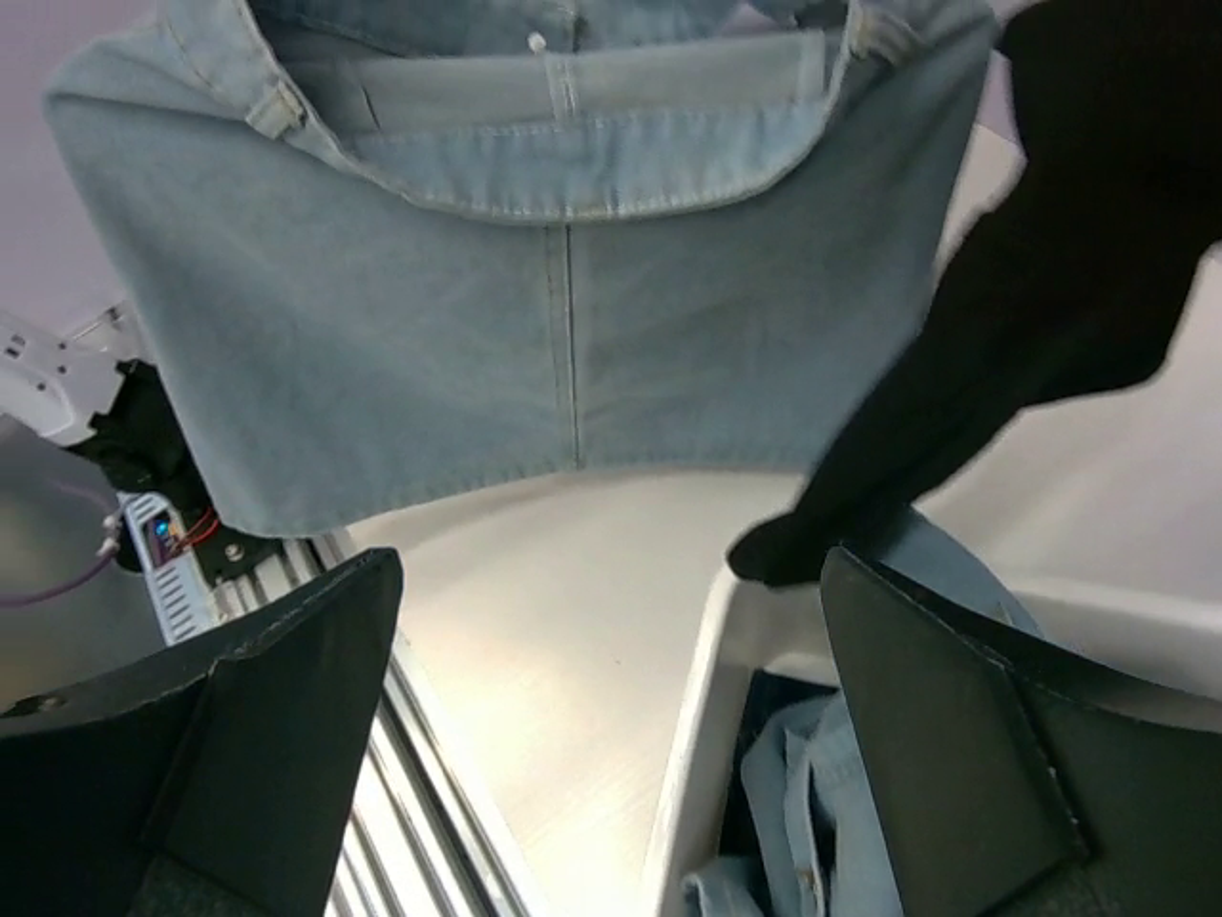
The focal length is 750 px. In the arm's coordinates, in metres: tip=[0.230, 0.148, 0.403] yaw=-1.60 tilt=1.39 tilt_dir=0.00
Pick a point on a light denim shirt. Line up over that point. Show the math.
Light denim shirt: pixel (440, 247)
Where the gripper would land: (700, 750)
Gap right in the picture ~ -0.103 m
Gap up in the picture ~ 0.214 m
Picture right, in the arm's axes = (cos(yaw), sin(yaw)) = (cos(-1.60), sin(-1.60)) = (-0.029, -1.000)
Picture up, in the arm's axes = (-sin(yaw), cos(yaw)) = (1.000, -0.029)
Move = gap right * picture right + gap up * picture up = -0.103 * (-0.029, -1.000) + 0.214 * (1.000, -0.029) = (0.217, 0.097) m
New position = tip + move = (0.230, 0.148) + (0.217, 0.097) = (0.447, 0.245) m
Length of the move = sqrt(0.217**2 + 0.097**2) = 0.238 m
Lined up before the move (within 0.02 m)? 0.238 >= 0.02, so no
